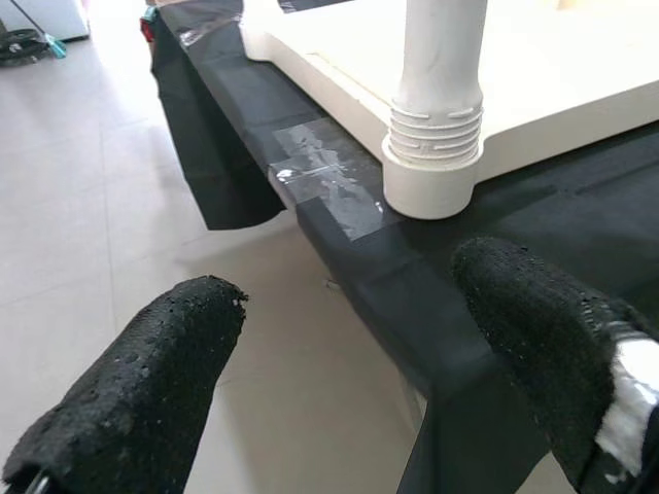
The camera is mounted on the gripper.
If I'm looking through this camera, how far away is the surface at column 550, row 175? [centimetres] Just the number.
26.0
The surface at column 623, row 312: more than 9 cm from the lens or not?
no
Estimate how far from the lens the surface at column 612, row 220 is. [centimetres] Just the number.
22.7
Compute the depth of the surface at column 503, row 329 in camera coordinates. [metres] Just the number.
0.083
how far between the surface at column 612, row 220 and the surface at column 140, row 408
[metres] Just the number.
0.247
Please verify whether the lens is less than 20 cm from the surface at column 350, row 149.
no
